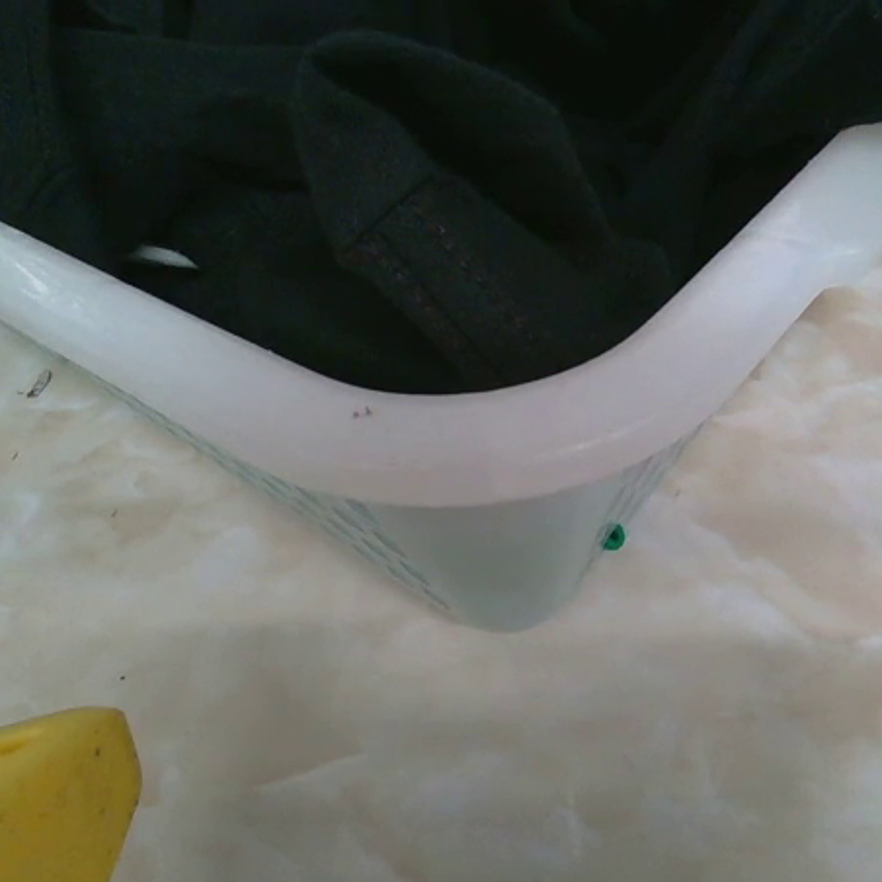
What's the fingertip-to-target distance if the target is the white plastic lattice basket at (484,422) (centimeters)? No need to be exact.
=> 4 cm
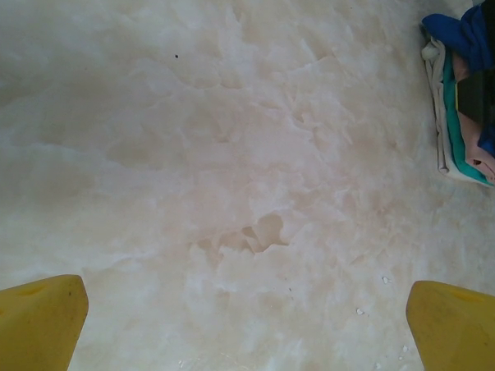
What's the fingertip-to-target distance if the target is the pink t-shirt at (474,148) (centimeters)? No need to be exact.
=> 41 cm
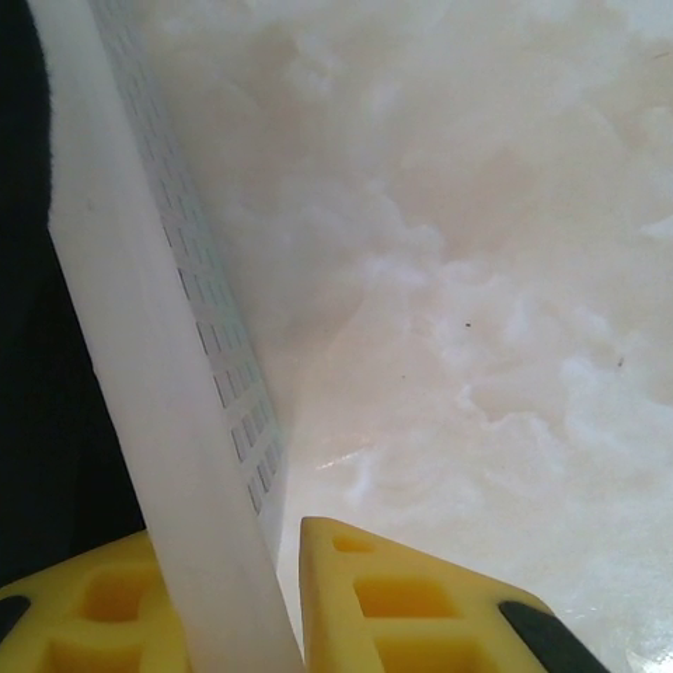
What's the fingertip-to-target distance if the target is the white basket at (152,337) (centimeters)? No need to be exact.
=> 5 cm
